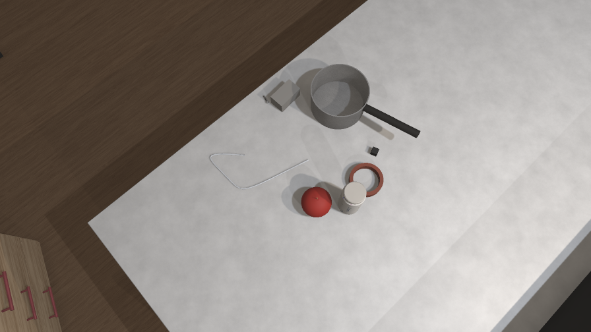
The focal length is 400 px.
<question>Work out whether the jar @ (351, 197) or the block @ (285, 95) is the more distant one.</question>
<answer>block</answer>
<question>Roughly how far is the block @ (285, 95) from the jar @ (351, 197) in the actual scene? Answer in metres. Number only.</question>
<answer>0.391</answer>
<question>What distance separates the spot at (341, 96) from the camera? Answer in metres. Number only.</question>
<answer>1.240</answer>
